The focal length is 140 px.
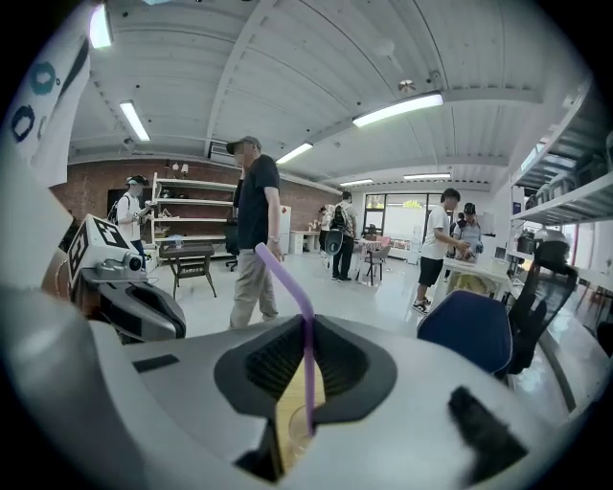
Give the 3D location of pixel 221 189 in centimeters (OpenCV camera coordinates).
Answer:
(-246.6, -151.8, 361.6)

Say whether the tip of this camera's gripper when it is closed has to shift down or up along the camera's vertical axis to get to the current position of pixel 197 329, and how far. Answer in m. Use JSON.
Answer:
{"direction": "down", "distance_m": 0.832}

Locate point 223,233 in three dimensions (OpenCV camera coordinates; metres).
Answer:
(-2.413, -0.295, 3.763)

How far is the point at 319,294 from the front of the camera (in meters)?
2.266

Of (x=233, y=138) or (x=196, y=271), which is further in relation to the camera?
(x=233, y=138)

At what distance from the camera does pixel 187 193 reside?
3.073 meters

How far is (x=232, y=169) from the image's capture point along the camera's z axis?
3.726 metres

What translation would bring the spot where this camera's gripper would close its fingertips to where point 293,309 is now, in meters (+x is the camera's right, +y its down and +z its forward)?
(-0.195, 0.829, 1.717)

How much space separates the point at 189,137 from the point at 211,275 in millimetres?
3072

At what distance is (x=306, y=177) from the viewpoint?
5311 mm

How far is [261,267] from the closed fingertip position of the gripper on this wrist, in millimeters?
1037

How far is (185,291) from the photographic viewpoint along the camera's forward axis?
1.736 m

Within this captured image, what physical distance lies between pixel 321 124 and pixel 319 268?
10.383 feet

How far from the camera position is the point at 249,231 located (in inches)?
40.56

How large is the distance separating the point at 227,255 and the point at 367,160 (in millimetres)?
4632

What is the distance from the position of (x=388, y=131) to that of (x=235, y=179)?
13.424 ft

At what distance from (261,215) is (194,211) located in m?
3.569

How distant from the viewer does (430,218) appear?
5.154 ft

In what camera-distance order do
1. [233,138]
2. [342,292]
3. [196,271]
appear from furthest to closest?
[233,138]
[342,292]
[196,271]

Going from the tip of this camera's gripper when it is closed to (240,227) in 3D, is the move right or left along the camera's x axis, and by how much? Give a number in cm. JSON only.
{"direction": "left", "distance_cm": 52.2}

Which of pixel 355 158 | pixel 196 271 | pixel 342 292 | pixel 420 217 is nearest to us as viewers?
pixel 196 271

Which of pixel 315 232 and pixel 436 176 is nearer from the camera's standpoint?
pixel 436 176

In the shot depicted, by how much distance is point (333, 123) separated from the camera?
225.3cm

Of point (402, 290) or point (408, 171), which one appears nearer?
point (402, 290)

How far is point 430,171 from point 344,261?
3869 mm

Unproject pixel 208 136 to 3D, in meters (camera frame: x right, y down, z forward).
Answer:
(-2.076, -2.218, 2.231)

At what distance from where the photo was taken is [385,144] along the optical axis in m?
2.634
